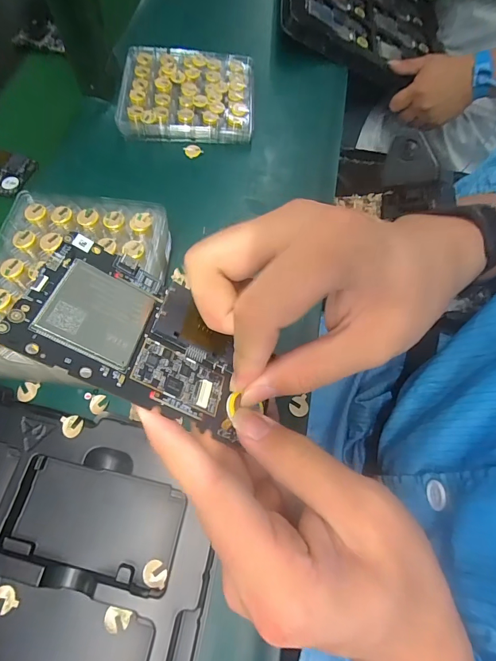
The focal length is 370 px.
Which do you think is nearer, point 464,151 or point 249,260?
point 249,260

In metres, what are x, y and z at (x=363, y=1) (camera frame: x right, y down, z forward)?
(0.198, -0.574, 0.631)

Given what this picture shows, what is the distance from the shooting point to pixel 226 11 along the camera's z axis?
59.3cm

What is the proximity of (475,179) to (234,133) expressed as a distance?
28.6 centimetres

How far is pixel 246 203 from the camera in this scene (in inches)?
17.01

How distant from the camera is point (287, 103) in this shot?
0.499 meters

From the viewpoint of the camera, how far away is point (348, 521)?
158 millimetres

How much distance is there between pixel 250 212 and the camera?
0.434m

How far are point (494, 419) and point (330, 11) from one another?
2.114 ft

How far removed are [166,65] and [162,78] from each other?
0.031 m

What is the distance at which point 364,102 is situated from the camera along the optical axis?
70.6 cm

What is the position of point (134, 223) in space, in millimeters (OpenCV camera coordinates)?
(-109, -103, 341)

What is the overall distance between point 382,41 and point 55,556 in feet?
2.656

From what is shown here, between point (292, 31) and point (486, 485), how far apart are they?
0.595 m

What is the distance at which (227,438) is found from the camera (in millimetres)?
176

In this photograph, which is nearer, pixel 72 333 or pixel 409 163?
pixel 72 333

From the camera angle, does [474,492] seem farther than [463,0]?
No

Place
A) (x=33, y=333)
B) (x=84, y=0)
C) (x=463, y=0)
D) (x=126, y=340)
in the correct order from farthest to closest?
(x=463, y=0)
(x=84, y=0)
(x=126, y=340)
(x=33, y=333)

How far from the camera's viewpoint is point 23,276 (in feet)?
1.040

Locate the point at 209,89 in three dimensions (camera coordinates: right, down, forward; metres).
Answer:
(-0.052, -0.316, 0.467)

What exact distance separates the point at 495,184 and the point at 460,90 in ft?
1.315

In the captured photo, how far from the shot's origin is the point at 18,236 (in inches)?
12.82

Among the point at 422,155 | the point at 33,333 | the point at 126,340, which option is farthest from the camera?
the point at 422,155
